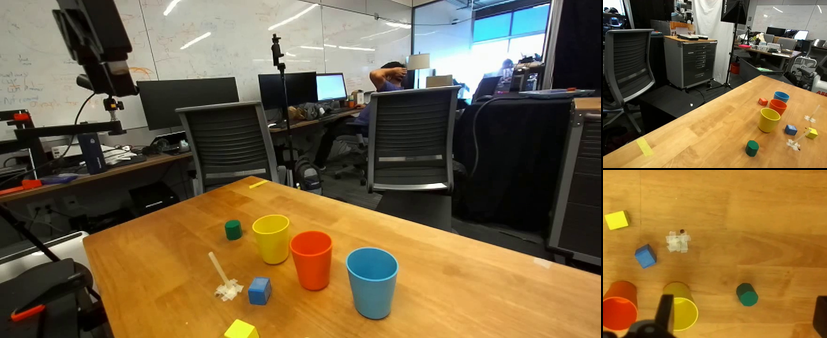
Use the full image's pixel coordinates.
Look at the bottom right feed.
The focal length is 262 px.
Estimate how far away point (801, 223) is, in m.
0.529
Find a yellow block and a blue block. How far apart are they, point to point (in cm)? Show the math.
Yellow block: at (617, 219), depth ≈ 46.5 cm
Blue block: at (646, 257), depth ≈ 49.9 cm
Difference across the image ≈ 7.8 cm
Depth difference = 49.9 − 46.5 = 3.4 cm
Total distance = √(difference across the image² + depth difference²) = √(7.8² + 3.4²) = 8.5 cm
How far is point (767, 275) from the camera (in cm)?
57.6
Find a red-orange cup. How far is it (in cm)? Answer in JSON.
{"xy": [617, 312], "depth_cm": 53.6}
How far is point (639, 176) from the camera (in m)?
0.462
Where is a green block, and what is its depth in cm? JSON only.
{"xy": [748, 297], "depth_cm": 54.7}
